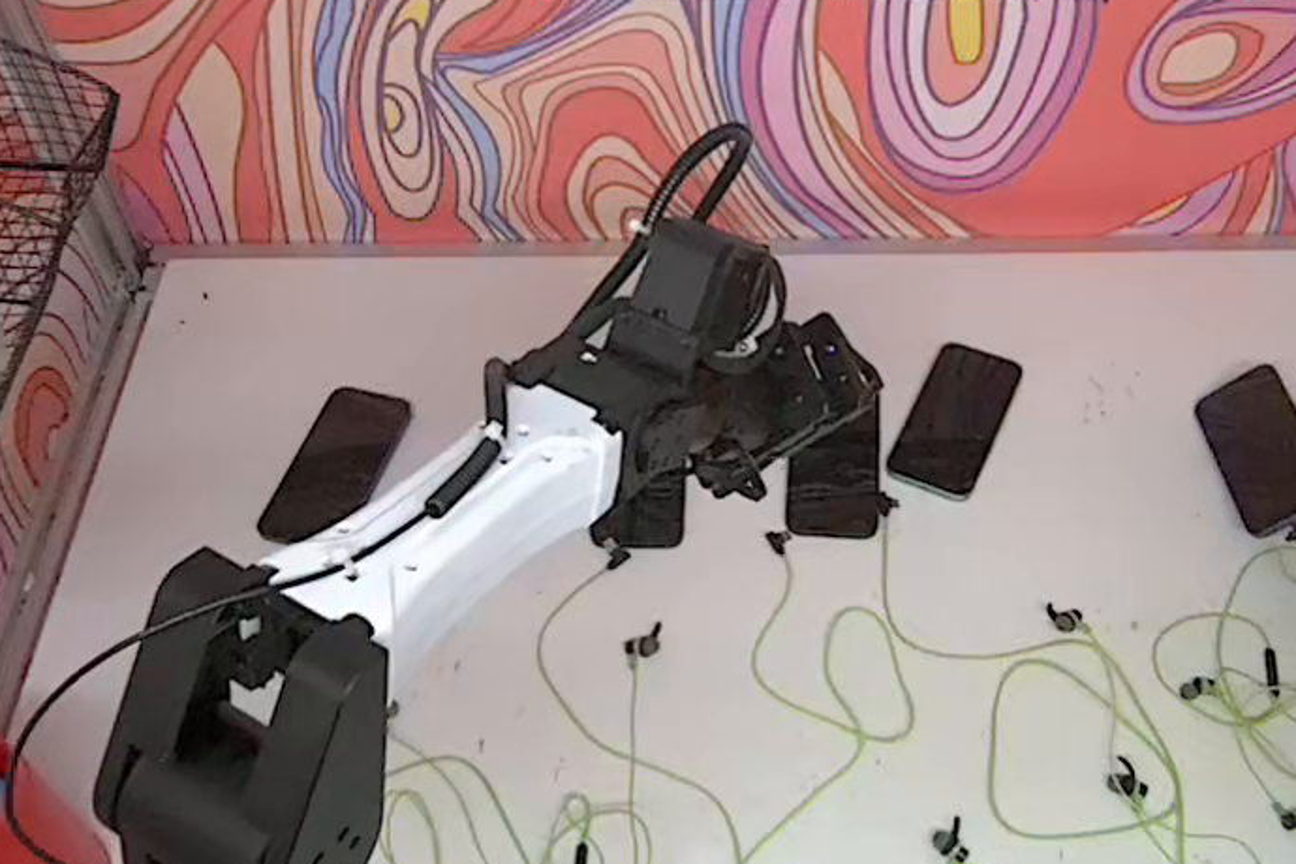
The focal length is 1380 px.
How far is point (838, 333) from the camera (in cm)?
82.1
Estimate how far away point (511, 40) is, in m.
1.11
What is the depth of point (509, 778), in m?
0.92
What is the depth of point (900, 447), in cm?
108.6
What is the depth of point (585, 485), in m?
0.63
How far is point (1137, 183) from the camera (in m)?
1.22
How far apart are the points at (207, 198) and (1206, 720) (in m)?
0.93
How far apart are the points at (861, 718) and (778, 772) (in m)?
0.07
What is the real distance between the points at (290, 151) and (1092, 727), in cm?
80.2
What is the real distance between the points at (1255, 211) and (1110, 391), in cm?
26.5
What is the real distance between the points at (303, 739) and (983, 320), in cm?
89.3
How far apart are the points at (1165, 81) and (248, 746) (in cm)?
91.4
